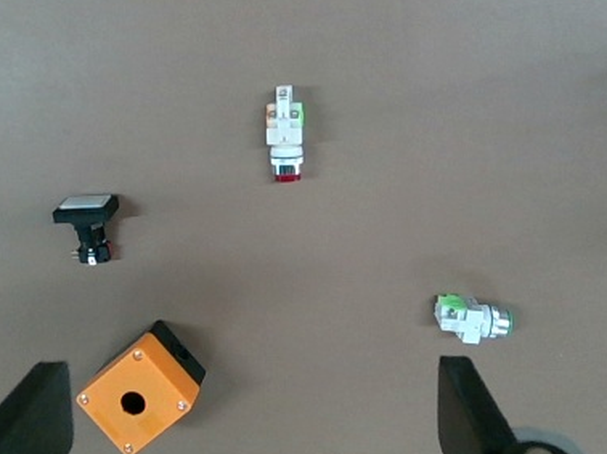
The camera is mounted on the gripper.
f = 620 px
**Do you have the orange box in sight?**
Yes.

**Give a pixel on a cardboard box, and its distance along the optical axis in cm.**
No cardboard box visible.

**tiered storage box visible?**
No.

